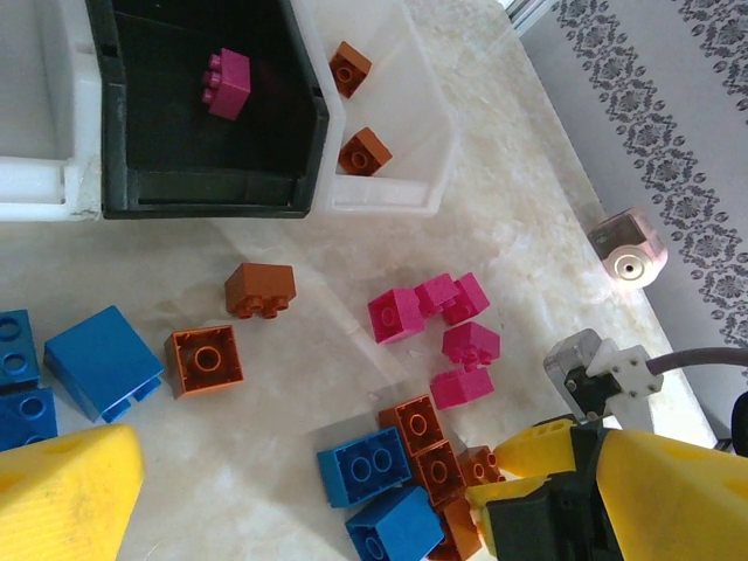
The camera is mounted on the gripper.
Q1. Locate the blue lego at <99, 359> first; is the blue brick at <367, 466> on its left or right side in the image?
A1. Right.

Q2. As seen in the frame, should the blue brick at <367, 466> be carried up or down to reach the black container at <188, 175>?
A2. Up.

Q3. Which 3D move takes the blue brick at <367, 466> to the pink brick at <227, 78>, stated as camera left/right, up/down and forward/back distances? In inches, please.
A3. Left: 3.6 inches; up: 9.5 inches; forward: 1.4 inches.

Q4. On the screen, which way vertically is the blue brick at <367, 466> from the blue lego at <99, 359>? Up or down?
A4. Down.

